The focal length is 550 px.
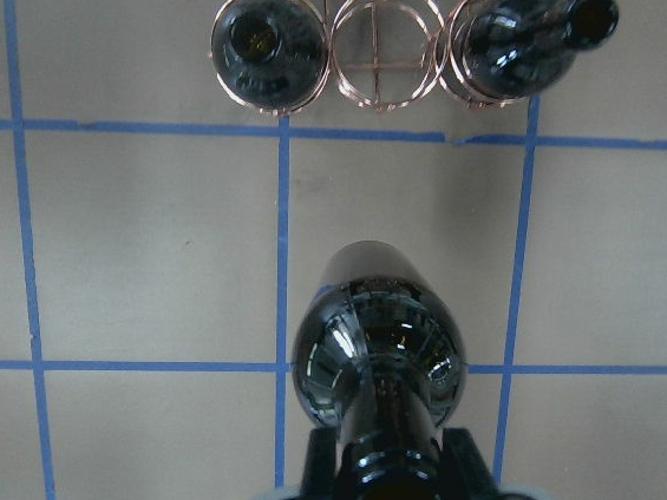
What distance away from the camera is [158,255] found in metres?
0.537

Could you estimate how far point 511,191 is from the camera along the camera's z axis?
0.530m

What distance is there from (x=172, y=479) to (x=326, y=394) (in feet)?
1.502

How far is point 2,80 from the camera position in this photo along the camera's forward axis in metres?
0.502

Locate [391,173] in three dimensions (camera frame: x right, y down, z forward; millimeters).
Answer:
(56, -73, 525)

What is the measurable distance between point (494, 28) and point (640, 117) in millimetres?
256

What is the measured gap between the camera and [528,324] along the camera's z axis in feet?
1.831

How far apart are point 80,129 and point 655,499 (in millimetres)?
726

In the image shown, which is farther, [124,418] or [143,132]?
[124,418]

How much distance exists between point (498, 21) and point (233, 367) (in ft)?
1.314

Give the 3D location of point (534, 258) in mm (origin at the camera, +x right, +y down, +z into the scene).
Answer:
(203, 9, 544)

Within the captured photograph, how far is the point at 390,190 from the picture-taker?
1.732 feet

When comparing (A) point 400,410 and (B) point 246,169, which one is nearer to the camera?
(A) point 400,410

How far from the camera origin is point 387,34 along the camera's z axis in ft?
1.634

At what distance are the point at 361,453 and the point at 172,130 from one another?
0.443 metres

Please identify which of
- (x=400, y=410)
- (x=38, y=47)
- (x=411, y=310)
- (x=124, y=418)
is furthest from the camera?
(x=124, y=418)

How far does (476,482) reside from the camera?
0.400ft

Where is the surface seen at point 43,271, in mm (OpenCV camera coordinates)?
(-281, 21, 538)

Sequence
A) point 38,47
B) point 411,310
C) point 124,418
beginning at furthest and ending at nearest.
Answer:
point 124,418 → point 38,47 → point 411,310

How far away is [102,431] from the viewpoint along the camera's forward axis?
573mm

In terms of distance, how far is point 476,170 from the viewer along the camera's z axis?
20.70 inches

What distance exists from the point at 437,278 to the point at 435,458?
423 millimetres
